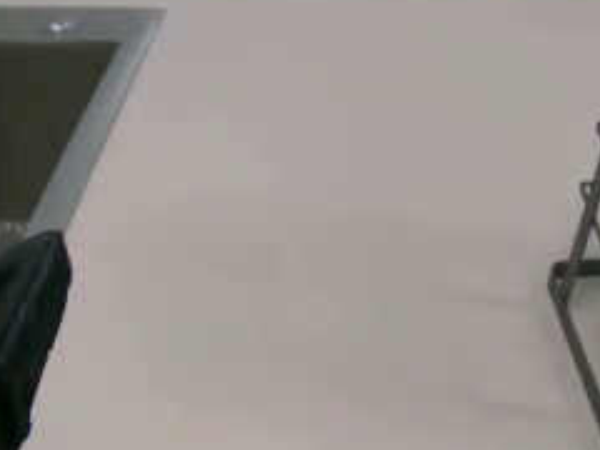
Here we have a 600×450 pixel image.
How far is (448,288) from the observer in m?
0.41

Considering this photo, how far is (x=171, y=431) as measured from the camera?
33.2 centimetres

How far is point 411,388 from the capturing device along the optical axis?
1.158 ft

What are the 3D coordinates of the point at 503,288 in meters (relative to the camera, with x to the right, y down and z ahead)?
(0.102, 0.033, 0.407)

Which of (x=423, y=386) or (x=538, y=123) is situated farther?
(x=538, y=123)

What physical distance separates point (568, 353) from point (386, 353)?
0.09m

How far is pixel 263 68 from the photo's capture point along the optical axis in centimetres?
57.9

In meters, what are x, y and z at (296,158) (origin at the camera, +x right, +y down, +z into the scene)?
(-0.003, -0.038, 0.491)

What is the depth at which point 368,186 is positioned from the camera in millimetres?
469

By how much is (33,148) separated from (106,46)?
0.348ft

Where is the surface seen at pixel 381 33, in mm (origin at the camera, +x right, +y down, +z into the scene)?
(60, -140, 621)

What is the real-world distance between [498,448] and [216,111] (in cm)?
29.5

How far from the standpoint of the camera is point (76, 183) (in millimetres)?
473

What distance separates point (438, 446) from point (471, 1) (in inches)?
16.99

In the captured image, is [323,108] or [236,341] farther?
[323,108]

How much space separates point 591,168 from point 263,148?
0.20 meters

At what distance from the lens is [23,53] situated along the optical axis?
2.063ft

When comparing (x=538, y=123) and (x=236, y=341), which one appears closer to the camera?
(x=236, y=341)

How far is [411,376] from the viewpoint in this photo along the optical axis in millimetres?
358

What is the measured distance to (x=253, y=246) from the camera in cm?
42.5

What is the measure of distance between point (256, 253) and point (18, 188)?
33.0 cm
